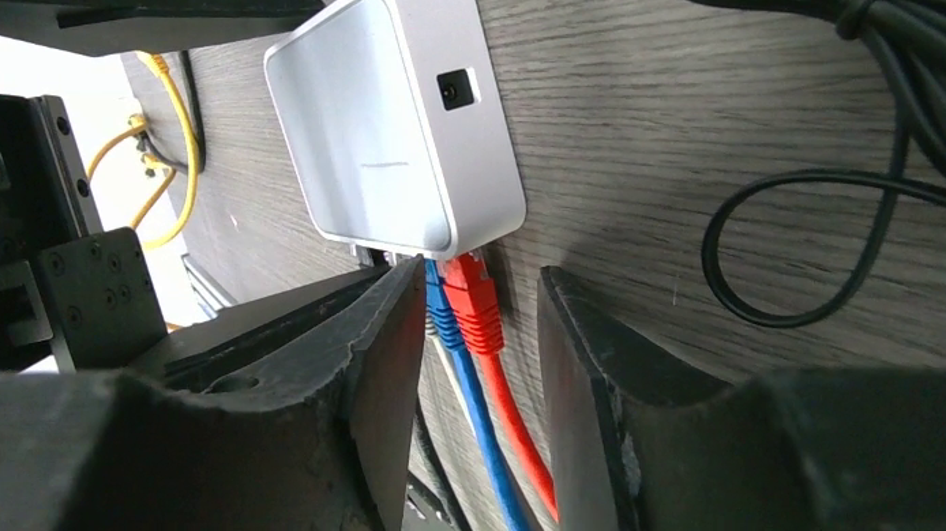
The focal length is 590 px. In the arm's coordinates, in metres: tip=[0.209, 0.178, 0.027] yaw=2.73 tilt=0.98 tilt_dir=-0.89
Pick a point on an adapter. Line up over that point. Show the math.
Adapter: pixel (380, 81)
Where the gripper would land: (528, 250)
Error right in the picture ≈ -0.026 m
Error up in the picture ≈ 0.044 m
Picture right, in the arm's axes = (cos(yaw), sin(yaw)) = (cos(2.73), sin(2.73)) = (-0.916, 0.400)
Picture up, in the arm's axes = (-sin(yaw), cos(yaw)) = (-0.400, -0.916)
Move = error right × picture right + error up × picture up = -0.026 × (-0.916, 0.400) + 0.044 × (-0.400, -0.916) = (0.006, -0.051) m
Target = tip + move = (0.209, 0.178) + (0.006, -0.051) = (0.215, 0.127) m
Distance to move = √(0.006² + (-0.051)²) = 0.051 m
Lined up before the move (within 0.02 m)? 0.051 ≥ 0.02, so no
